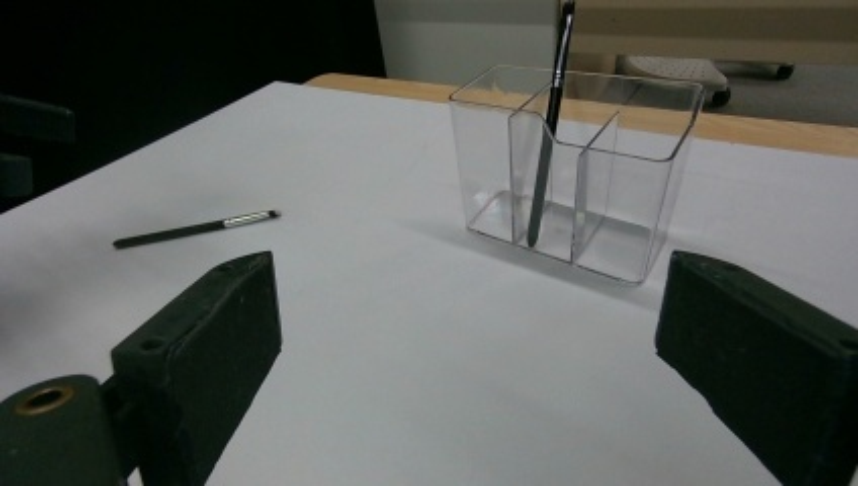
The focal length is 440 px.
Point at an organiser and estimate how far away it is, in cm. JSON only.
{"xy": [620, 138], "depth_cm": 27.2}
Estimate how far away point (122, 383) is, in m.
0.060
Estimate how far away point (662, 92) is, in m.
0.244
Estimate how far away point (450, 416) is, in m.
0.216
